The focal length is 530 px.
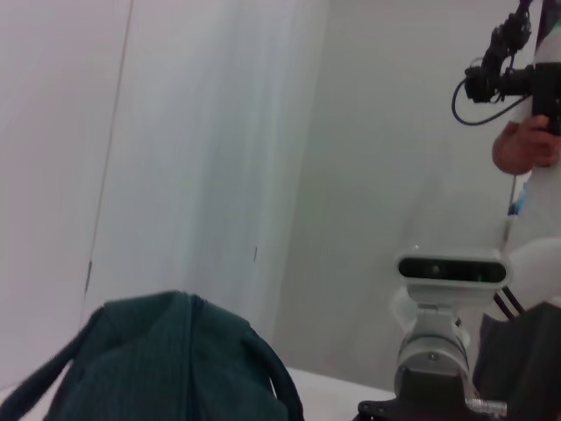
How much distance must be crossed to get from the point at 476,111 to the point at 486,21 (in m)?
0.288

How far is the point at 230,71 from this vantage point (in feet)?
3.508

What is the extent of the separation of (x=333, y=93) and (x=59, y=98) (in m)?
1.215

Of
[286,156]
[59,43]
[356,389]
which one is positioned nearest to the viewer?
[59,43]

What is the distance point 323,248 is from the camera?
178.5 cm

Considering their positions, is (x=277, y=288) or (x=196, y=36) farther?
(x=277, y=288)

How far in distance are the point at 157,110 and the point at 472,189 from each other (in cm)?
123.0

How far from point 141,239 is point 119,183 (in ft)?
0.418

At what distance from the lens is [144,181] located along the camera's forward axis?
2.775ft

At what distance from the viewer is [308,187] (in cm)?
176.9

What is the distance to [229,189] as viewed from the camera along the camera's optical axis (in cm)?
119.8

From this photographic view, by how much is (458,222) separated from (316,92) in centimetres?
62.7

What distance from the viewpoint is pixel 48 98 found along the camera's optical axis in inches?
24.08

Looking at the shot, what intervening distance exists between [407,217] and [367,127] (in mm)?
325

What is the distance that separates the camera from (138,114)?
2.597 feet

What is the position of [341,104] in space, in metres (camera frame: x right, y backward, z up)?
(0.216, -1.738, 0.352)

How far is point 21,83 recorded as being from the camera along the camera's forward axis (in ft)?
1.866

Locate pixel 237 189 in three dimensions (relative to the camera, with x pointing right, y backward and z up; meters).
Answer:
(-0.089, -1.248, 0.054)

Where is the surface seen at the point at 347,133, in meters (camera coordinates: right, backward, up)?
(0.237, -1.747, 0.259)

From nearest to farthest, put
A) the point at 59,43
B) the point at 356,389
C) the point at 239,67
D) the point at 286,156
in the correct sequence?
the point at 59,43
the point at 356,389
the point at 239,67
the point at 286,156

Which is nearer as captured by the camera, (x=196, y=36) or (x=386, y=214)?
(x=196, y=36)

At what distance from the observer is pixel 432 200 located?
1.760 metres

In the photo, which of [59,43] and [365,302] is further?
[365,302]
